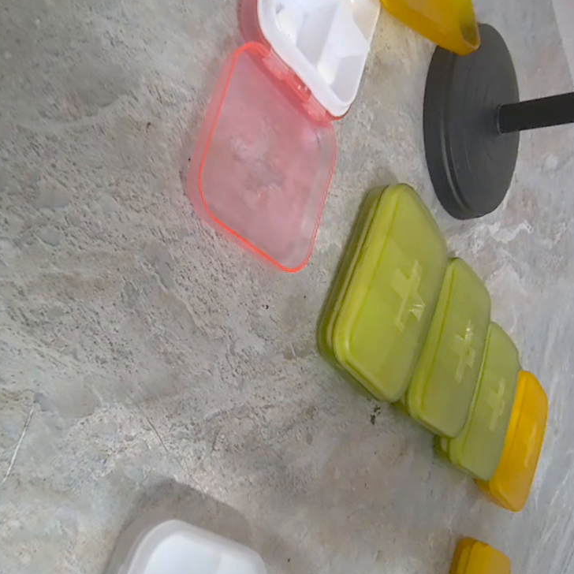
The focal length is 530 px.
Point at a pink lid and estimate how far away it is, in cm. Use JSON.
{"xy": [262, 159], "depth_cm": 22.2}
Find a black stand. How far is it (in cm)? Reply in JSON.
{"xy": [478, 117], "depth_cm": 32.1}
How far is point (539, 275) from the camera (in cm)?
46.4
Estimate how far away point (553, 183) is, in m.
0.469
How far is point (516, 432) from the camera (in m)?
0.395
